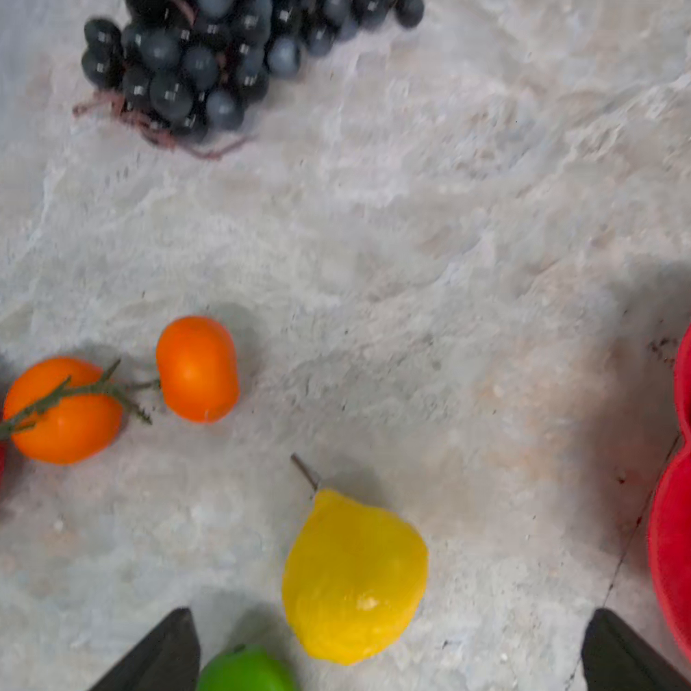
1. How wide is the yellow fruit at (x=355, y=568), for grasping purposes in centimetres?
5.1 cm.
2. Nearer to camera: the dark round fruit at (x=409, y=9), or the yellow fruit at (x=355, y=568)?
The yellow fruit.
